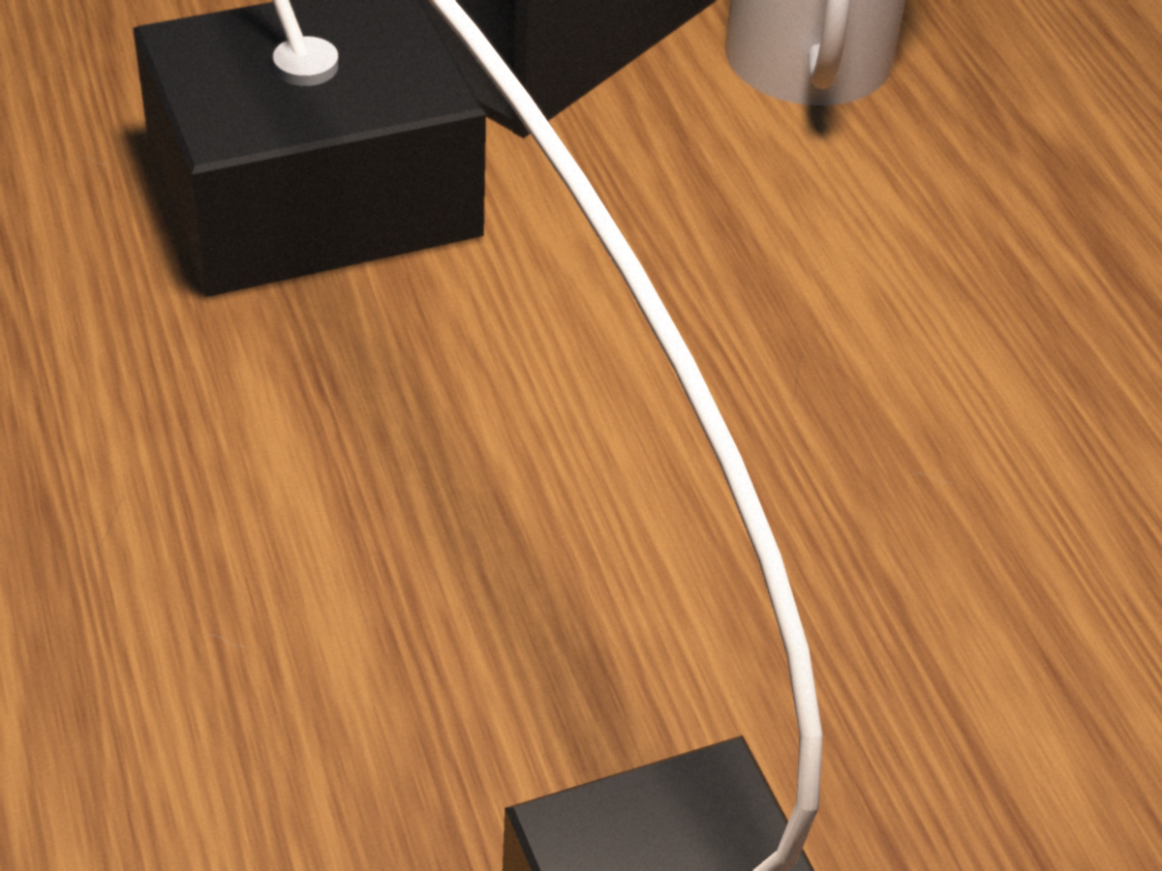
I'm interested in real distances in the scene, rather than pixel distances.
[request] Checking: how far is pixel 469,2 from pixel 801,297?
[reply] 23.0 cm
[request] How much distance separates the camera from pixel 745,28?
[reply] 88.6 cm
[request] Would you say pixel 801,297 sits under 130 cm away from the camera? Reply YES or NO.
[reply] YES
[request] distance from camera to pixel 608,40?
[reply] 88.3 cm
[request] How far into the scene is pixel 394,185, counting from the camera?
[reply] 78.3 cm
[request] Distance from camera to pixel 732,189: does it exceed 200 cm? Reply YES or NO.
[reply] NO
